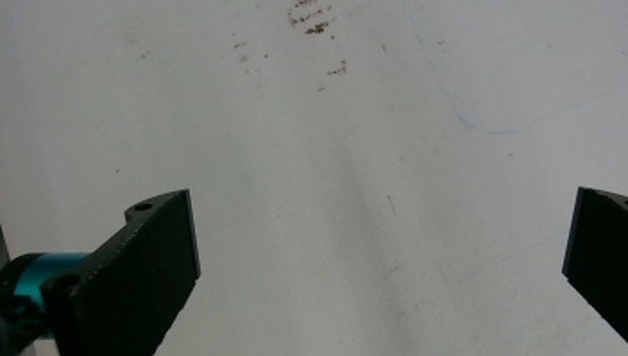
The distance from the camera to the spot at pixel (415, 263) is 24.2 cm.
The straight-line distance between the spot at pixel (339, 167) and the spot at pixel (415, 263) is 7.9 cm.
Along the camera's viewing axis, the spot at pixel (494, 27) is 26.0 cm out.
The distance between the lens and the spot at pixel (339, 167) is 25.3 cm.
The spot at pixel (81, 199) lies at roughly 26.2 cm from the camera.
